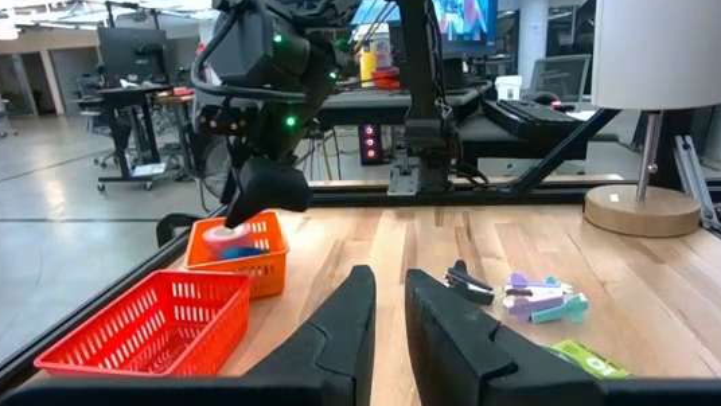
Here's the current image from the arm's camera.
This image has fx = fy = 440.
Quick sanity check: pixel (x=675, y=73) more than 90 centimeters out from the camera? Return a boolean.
false
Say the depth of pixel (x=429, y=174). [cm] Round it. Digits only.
83
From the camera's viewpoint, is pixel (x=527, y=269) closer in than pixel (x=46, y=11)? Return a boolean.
true
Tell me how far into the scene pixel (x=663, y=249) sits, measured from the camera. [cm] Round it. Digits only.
61
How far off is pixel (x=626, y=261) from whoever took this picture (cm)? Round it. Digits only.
58
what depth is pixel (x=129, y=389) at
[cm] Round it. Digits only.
3
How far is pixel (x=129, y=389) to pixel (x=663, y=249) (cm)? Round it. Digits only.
73
